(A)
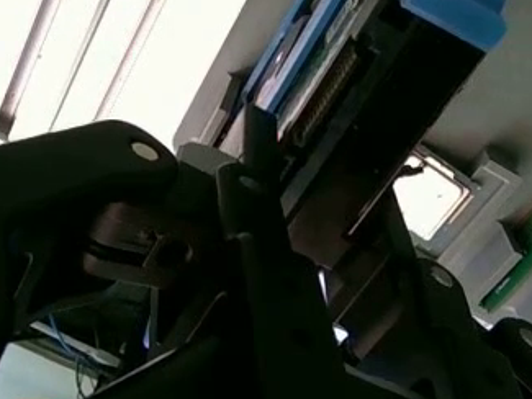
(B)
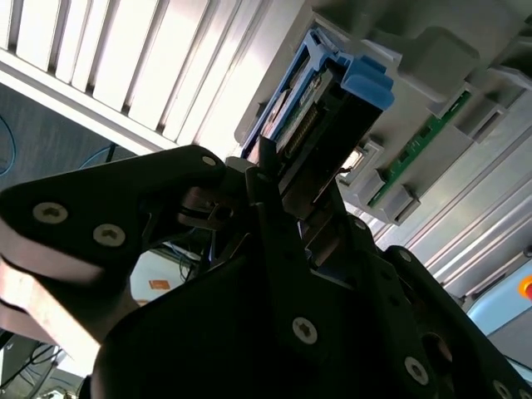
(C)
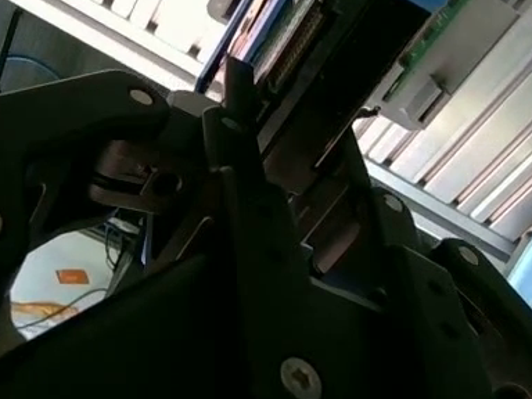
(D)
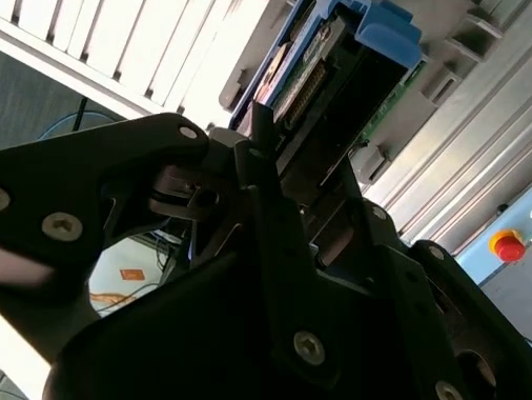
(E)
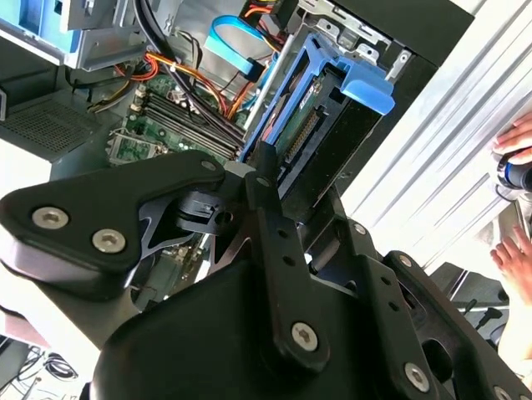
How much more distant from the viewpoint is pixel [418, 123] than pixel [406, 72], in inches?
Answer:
7.3 in.
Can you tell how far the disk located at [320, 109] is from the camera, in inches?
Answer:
4.9 in.
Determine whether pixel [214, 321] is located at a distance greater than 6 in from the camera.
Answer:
No.
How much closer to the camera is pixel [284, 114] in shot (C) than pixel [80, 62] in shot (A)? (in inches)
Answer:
5.8 in.
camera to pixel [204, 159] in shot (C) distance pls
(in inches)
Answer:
4.5 in.
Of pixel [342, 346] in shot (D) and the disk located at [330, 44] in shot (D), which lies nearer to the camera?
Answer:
Pixel [342, 346] in shot (D).
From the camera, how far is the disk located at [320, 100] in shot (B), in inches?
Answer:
5.1 in.
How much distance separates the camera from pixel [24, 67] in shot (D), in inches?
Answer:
51.5 in.
